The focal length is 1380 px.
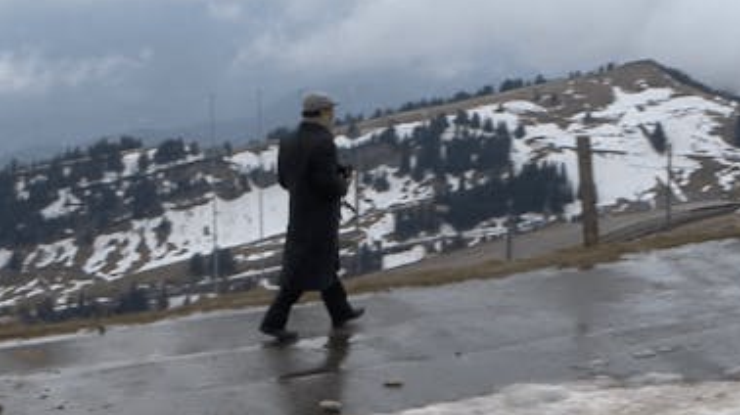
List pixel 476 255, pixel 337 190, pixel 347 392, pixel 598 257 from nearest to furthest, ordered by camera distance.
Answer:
pixel 347 392
pixel 337 190
pixel 598 257
pixel 476 255

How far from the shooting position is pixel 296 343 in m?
11.9

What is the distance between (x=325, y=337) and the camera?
12.2 metres

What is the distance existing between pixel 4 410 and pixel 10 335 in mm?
3120

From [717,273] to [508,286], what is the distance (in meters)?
2.24

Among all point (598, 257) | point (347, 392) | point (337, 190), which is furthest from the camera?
point (598, 257)

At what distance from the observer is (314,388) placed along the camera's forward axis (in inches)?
404

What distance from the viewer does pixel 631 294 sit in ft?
45.0

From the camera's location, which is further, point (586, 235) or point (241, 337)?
point (586, 235)

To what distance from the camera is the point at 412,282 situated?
14929 mm

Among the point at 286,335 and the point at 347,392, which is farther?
the point at 286,335

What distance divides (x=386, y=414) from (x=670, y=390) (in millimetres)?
2002

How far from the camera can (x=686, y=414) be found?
8.88 m

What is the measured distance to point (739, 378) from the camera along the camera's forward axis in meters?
10.1

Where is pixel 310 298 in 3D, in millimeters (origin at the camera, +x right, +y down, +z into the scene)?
(-637, 968, 14728)

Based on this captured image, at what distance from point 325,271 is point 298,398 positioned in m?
2.25

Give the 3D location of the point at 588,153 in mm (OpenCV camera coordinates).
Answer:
(2786, -689, 17723)

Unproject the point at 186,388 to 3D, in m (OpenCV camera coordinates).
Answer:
(-1.39, 1.37, 10.50)

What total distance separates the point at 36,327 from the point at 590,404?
6292mm

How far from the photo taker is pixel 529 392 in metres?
9.80

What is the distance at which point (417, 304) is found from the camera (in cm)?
1368

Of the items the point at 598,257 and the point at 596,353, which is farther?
the point at 598,257

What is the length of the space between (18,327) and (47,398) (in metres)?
3.44
